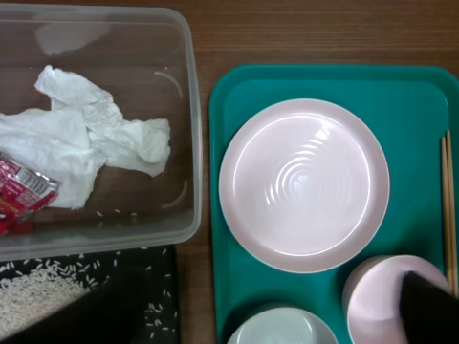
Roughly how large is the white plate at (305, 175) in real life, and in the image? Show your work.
Physical size ≈ 18.6 cm
Opposite edges: (304, 99), (304, 271)
Apparent size = 271 - 99 = 172 px
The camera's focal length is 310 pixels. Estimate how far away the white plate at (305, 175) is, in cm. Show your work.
Depth = focal length × physical size / apparent size = 310 × 18.6 / 172 = 33.5 cm
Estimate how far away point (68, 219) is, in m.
0.315
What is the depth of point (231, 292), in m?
0.341
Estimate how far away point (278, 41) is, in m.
0.353
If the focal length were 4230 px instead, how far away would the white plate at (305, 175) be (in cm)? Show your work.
Depth = focal length × physical size / apparent size = 4230 × 18.6 / 172 = 457.4 cm
